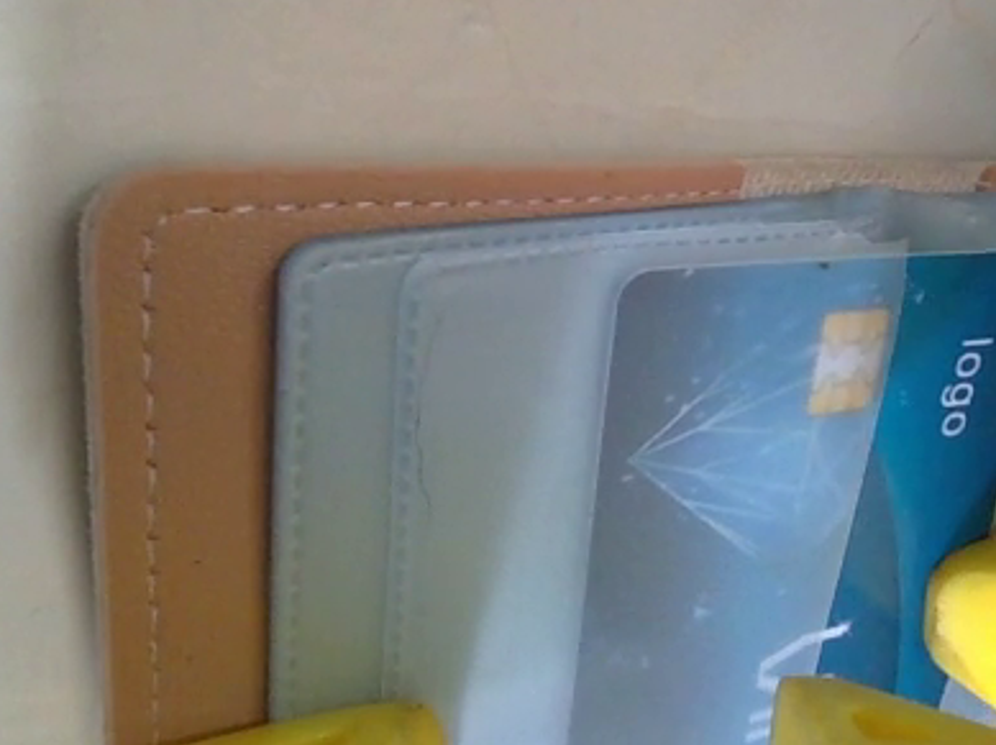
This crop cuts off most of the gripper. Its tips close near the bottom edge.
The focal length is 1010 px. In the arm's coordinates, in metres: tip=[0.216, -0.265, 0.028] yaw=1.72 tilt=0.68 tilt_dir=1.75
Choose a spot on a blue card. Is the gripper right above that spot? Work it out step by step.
Blue card: at (761, 561)
Going straight down, the gripper lands at: (524, 683)
Error right in the picture ≈ 0.028 m
Error up in the picture ≈ 0.005 m
Picture right, in the arm's axes = (cos(yaw), sin(yaw)) = (cos(1.72), sin(1.72)) = (-0.149, 0.989)
Picture up, in the arm's axes = (-sin(yaw), cos(yaw)) = (-0.989, -0.149)
Move = error right · picture right + error up · picture up = 0.028 · (-0.149, 0.989) + 0.005 · (-0.989, -0.149) = (-0.009, 0.027) m
New position = tip + move = (0.216, -0.265) + (-0.009, 0.027) = (0.207, -0.238) m
Length of the move = √((-0.009)² + 0.027²) = 0.028 m
Lined up (within 0.02 m)? 0.028 ≥ 0.02, so no
